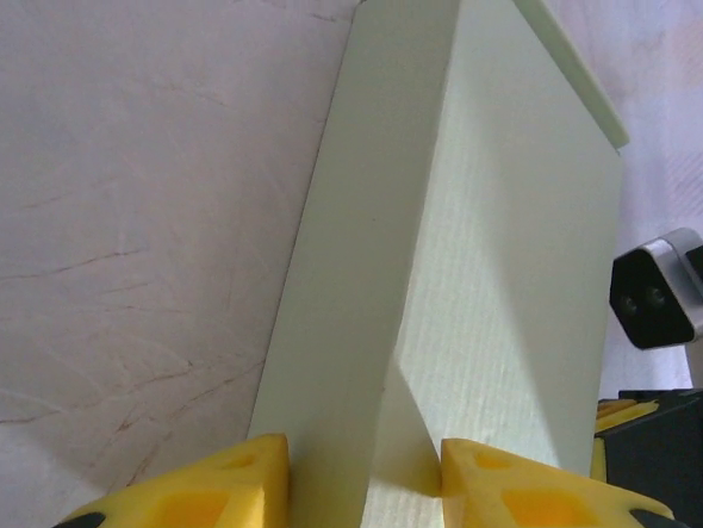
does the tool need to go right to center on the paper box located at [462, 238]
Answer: Yep.
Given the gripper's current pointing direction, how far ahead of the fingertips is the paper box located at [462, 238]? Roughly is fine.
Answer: Approximately 1 inch.
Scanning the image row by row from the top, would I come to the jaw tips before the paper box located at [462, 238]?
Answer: Nope.
